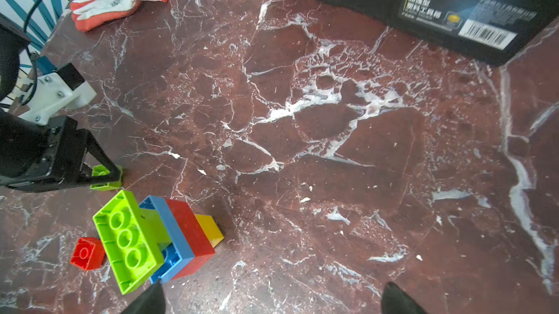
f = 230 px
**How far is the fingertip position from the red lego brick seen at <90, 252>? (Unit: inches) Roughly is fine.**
13 in

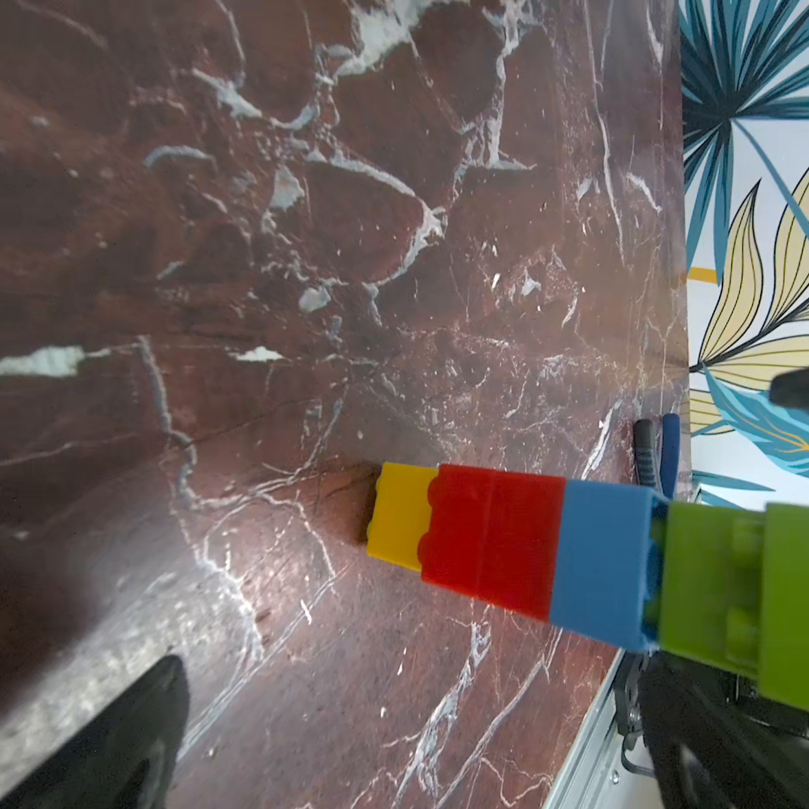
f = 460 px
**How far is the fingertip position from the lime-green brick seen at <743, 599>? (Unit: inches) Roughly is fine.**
3 in

